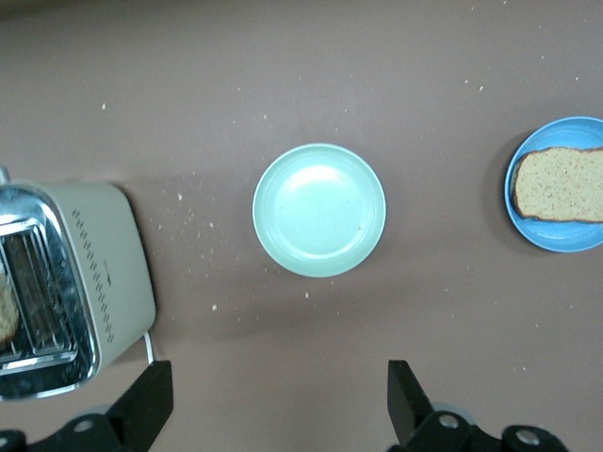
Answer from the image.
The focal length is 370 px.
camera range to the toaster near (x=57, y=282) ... 40 centimetres
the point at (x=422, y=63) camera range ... 53 centimetres
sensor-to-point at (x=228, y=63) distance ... 54 centimetres
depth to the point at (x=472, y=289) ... 58 centimetres
